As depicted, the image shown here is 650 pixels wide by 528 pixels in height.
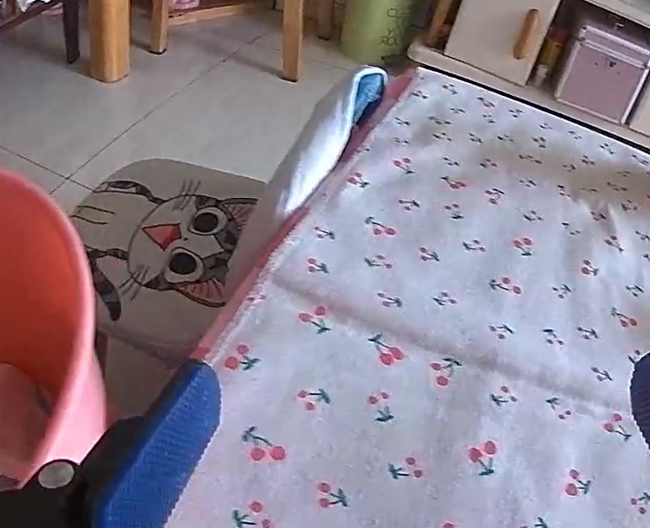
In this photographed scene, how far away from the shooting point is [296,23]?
1.261 m

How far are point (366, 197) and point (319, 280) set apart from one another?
0.082m

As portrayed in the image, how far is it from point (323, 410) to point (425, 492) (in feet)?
0.179

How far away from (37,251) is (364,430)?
0.548ft

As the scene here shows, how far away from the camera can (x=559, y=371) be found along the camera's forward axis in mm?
246

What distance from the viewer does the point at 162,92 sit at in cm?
125.3

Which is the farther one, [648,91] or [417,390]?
[648,91]

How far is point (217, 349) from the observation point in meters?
0.233

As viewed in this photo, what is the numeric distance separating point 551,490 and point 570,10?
1.400 metres

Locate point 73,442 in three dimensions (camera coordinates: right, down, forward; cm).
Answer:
(-8.5, 5.9, 15.5)

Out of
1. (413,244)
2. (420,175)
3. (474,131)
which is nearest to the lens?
(413,244)

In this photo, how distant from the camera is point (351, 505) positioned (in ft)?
0.626

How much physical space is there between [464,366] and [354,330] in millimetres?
55

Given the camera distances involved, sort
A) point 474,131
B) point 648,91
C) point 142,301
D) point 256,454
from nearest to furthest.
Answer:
point 256,454
point 474,131
point 142,301
point 648,91

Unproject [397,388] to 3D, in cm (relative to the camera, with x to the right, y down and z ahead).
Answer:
(3.1, 5.6, 23.2)

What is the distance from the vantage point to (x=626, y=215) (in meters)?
0.355

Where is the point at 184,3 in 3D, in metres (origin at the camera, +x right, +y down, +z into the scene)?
(-0.493, -0.827, 1.550)

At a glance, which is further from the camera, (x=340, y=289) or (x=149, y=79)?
(x=149, y=79)

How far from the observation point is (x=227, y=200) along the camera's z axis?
59.5 cm

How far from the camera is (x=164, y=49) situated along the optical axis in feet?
4.604

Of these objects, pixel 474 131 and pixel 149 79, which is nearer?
pixel 474 131

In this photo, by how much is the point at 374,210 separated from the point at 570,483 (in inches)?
7.53

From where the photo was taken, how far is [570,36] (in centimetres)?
124.2
